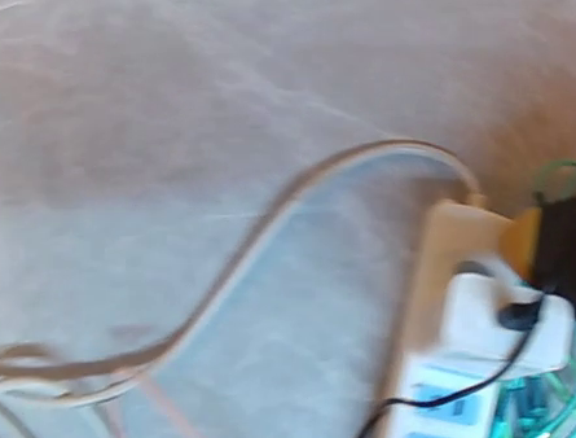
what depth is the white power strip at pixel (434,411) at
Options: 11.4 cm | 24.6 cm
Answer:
24.6 cm
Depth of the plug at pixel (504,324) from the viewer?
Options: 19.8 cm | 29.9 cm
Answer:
19.8 cm
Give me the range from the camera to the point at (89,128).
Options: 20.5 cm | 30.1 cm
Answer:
30.1 cm
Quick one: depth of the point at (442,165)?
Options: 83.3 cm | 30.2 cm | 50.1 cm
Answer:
30.2 cm
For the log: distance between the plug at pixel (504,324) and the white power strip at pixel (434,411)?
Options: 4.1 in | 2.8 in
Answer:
2.8 in
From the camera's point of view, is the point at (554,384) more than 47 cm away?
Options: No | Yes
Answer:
No
